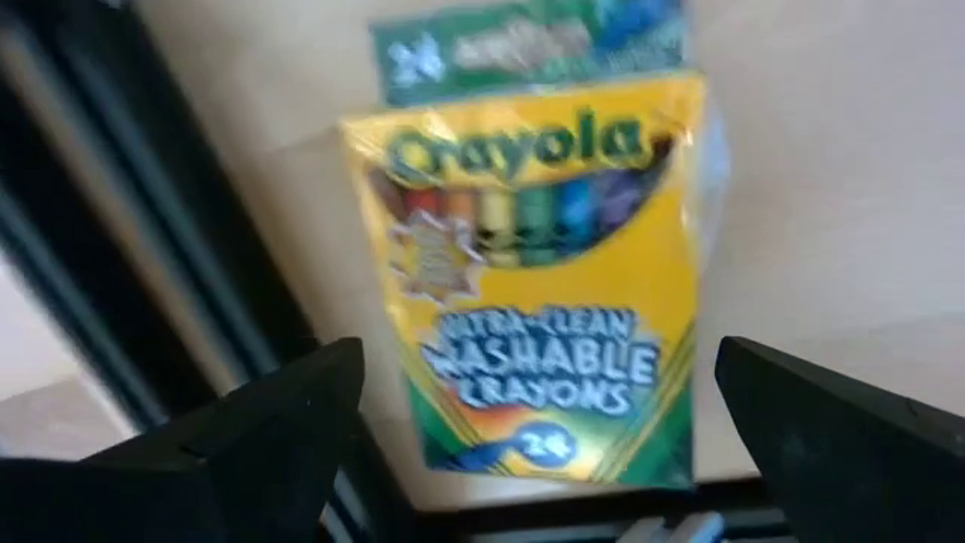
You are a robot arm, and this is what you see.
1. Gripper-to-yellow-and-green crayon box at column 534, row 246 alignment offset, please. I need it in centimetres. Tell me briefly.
Move 0.0 cm right and 2.5 cm up.
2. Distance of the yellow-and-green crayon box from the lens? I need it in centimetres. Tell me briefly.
Depth: 10.6 cm.
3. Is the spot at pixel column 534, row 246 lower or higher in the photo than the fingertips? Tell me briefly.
The spot at pixel column 534, row 246 is higher in the photo.
